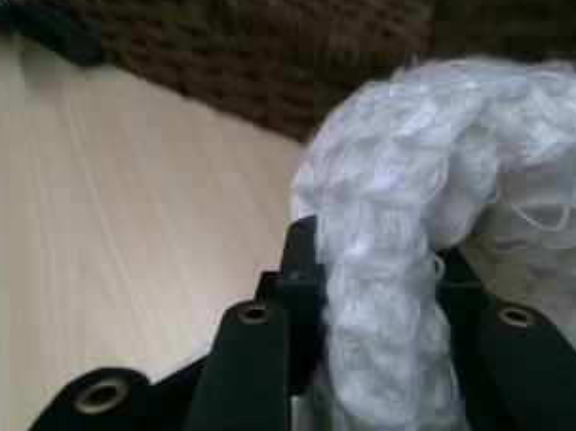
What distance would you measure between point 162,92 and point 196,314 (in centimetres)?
13.6

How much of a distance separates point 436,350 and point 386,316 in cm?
1.1

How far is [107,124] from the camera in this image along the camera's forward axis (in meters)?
0.231

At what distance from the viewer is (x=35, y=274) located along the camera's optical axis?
0.186 metres

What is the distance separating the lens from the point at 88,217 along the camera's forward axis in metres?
0.198

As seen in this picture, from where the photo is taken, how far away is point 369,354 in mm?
68

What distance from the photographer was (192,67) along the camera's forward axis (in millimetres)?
199

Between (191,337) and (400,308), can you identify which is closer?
(400,308)

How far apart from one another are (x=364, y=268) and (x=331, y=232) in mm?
13

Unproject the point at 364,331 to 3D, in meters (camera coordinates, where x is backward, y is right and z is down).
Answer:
(-0.069, 0.013, 0.020)

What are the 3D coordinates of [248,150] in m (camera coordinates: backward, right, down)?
(-0.203, -0.019, -0.031)

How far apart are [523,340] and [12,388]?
176mm

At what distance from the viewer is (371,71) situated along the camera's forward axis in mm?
132

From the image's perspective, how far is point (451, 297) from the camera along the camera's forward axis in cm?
7.5

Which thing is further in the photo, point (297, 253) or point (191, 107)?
point (191, 107)

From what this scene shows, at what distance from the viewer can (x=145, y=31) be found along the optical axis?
0.200 m

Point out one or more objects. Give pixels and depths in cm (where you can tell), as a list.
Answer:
- cloth [489, 219]
- basket wall [232, 48]: 16.9 cm

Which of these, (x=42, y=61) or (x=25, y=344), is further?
(x=42, y=61)
